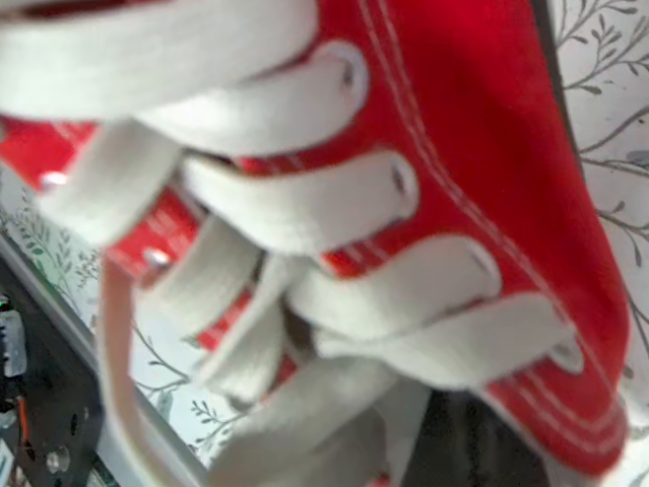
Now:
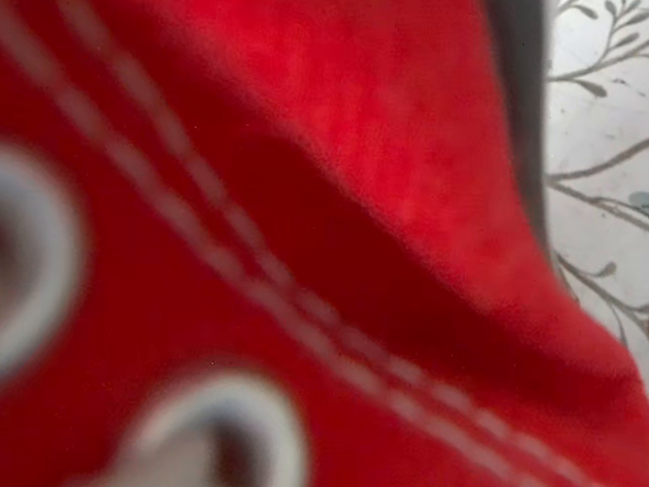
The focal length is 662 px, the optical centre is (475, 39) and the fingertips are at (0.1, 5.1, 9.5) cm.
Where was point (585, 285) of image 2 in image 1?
[606, 219]
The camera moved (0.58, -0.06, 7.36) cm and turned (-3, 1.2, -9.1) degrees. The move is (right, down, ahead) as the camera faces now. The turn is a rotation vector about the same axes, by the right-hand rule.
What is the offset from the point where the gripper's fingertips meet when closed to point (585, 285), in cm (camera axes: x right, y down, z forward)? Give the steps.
Same point in image 1: (606, 219)
Lens distortion: small
Without the rotation = (606, 219) rotated by (3, -1.2, 9.1) degrees = (563, 199)
Parallax in y = 199 − 285 = -86 px
Pixels from centre = 199 − 39 = 160 px
Depth = (focal length × move down − pixels from centre × move ahead) ÷ parallax = (662 × (-0.06) − 160 × 7.36) ÷ (-86) = (-39.72 − 1177.6) ÷ (-86) = -1217.32 ÷ (-86) = 14.2 cm
Right of the camera ≈ 2.4 cm
Down from the camera ≈ 4.9 cm
Offset = (right, down, depth) − fingertips = (2.4, 4.9, 14.2) − (0.1, 5.1, 9.5) = (2.3, -0.2, 4.7) cm
If I closed now, would that point be between the fingertips? no
